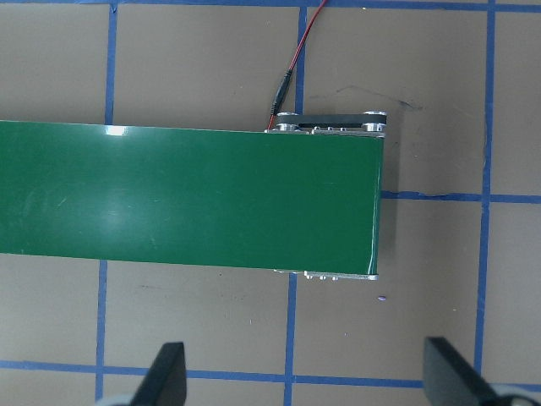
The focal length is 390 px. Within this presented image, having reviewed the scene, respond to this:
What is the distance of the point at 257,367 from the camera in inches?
19.77

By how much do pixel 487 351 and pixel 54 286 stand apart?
0.562 m

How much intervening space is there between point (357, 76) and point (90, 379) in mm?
521

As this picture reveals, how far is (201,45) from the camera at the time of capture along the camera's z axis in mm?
497

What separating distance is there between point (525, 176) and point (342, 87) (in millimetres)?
256

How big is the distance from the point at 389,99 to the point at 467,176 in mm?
139

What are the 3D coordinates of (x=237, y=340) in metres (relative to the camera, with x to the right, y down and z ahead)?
(-0.046, 0.177, 0.502)

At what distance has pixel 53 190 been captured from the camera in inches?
17.00

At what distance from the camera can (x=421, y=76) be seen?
19.37 inches

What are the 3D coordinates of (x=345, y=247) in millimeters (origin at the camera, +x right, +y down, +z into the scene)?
(78, 49, 425)

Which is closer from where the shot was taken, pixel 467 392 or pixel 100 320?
pixel 467 392

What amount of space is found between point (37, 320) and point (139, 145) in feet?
0.918

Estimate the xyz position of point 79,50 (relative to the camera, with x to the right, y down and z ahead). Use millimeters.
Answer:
(-250, -195, 501)

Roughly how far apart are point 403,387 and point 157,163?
411mm

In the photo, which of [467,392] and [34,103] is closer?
[467,392]

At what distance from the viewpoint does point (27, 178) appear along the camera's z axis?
43.2cm

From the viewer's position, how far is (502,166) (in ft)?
1.613

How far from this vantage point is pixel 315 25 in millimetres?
494

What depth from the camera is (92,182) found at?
43.1cm

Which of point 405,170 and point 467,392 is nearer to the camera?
point 467,392

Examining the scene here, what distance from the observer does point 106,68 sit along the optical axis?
50.0 centimetres
